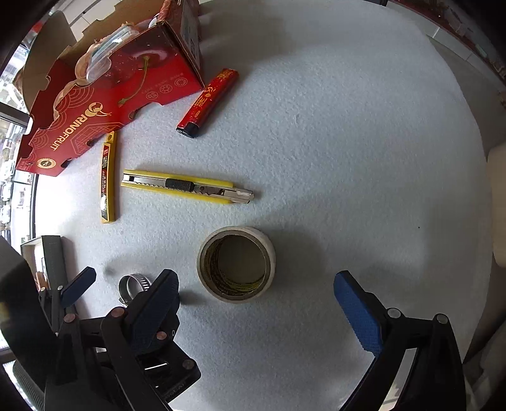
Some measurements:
**Depth estimate for the yellow blade case, please. Give it in cm.**
15 centimeters

**Depth estimate for the yellow utility knife, please. Give it in cm.**
14 centimeters

**Depth estimate for the white tape roll, please. Give it in cm.**
14 centimeters

**Depth estimate for the red lighter, please. Give it in cm.**
14 centimeters

